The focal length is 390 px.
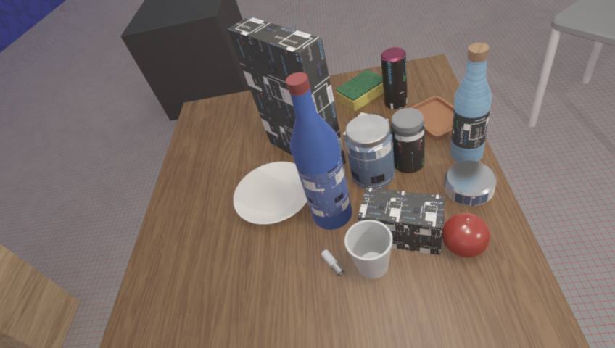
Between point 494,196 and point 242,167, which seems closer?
point 494,196

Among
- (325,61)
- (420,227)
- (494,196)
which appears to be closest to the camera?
(420,227)

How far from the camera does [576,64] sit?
6.018 ft

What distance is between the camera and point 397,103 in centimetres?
89.0

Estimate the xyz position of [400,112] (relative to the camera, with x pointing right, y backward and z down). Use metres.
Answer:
(0.170, -0.713, -0.113)

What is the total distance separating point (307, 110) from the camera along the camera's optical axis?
54.9cm

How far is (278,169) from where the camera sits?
830 mm

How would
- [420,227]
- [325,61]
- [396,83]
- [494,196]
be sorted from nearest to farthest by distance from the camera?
[420,227]
[325,61]
[494,196]
[396,83]

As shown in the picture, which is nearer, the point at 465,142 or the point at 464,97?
the point at 464,97

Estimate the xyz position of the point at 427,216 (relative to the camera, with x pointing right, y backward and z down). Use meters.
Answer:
(0.184, -0.600, 0.065)

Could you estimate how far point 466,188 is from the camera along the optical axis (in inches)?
26.50

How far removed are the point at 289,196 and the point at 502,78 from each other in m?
1.545

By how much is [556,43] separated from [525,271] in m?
1.113

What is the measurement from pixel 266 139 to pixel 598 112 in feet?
4.814

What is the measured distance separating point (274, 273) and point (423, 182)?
328mm

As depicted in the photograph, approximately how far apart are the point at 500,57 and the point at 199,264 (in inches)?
74.52

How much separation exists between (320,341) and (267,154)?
1.450ft

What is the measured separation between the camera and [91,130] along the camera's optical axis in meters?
2.336

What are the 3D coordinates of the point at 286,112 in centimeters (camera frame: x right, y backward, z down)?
(-4.2, -76.0, -12.0)

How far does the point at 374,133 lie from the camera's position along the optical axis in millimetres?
681

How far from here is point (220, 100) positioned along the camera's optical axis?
1.091 metres

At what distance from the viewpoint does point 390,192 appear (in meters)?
0.647
